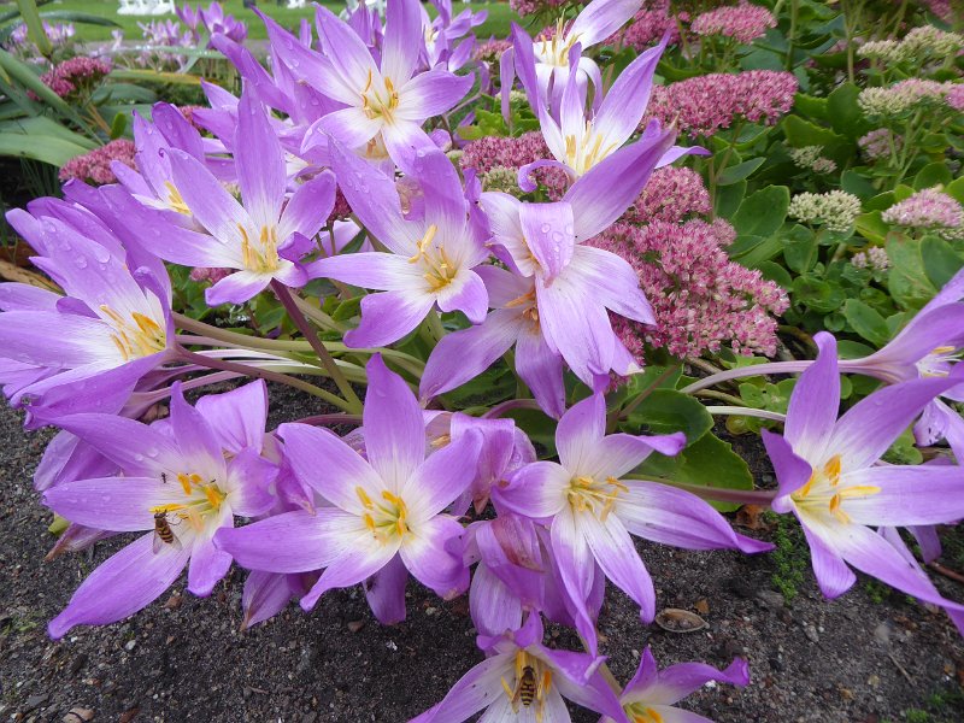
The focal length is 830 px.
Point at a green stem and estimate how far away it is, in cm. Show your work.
Location: (317, 346)
Edge pixels: (272, 280), (360, 412)
Span in the image = √((360 - 272)² + (412 - 280)²) = 159 px
True span ≈ 6.9 cm
Distance from the camera = focal length × true span / span in the image = 830 × 6.9 / 159 = 36.0 cm
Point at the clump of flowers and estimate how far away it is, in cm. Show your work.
Location: (695, 291)
Edge pixels: (604, 233), (775, 341)
Span in the image = √((775 - 604)² + (341 - 233)²) = 202 px
True span ≈ 8.9 cm
Distance from the camera = focal length × true span / span in the image = 830 × 8.9 / 202 = 36.6 cm
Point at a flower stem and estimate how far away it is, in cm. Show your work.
Location: (747, 374)
Edge pixels: (680, 389), (811, 362)
Span in the image = √((811 - 680)² + (389 - 362)²) = 134 px
True span ≈ 6.3 cm
Distance from the camera = focal length × true span / span in the image = 830 × 6.3 / 134 = 39.0 cm
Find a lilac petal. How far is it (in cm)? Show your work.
Location: (679, 519)
Edge pixels: (618, 499), (771, 548)
Span in the image = √((771 - 618)² + (548 - 499)²) = 161 px
True span ≈ 6.1 cm
Distance from the camera = focal length × true span / span in the image = 830 × 6.1 / 161 = 31.4 cm
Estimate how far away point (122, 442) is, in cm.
31.2
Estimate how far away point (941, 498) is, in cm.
30.6
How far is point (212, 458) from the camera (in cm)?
31.1
